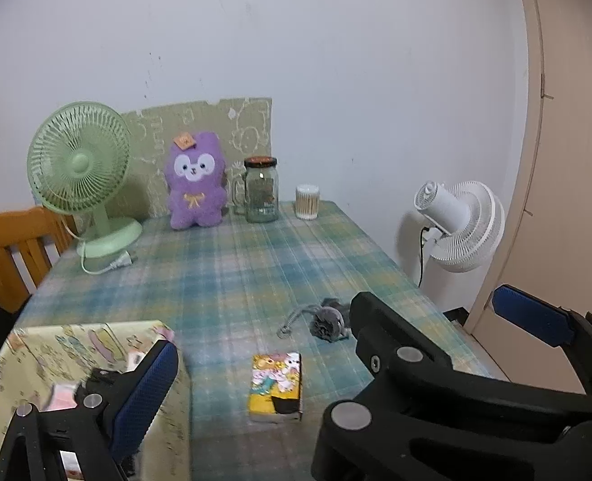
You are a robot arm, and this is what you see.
The spot at (255,282) — depth? Tell me briefly. 428 mm or so.
The spot at (484,437) — depth? Tell me briefly. 34 mm or so.
The spot at (333,125) — depth? Tell me briefly. 685 mm or so.
The spot at (200,105) — depth? Tell me briefly. 574 mm or so.
The spot at (340,106) — depth? Tell me briefly. 665 mm or so.
The spot at (213,315) — depth? Tell me briefly. 358 mm or so.
Find the distance between the spot at (402,257) and the spot at (213,315). Tell me briefly. Best guess: 793 mm.
